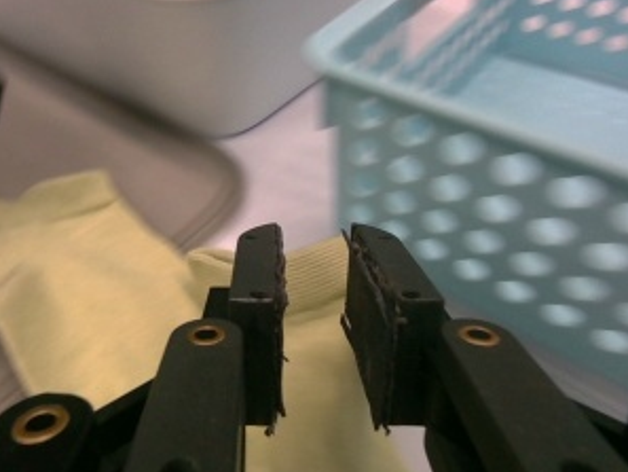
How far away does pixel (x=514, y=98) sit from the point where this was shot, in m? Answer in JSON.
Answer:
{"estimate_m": 0.267}
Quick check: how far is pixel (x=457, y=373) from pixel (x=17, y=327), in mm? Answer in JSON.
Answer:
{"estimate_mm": 153}
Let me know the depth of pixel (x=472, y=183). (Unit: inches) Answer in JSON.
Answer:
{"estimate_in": 5.4}
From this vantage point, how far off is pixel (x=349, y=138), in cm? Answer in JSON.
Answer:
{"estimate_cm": 15.5}
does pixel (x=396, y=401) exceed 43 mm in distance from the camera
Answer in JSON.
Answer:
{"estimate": true}
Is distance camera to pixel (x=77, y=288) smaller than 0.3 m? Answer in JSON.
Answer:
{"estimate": true}
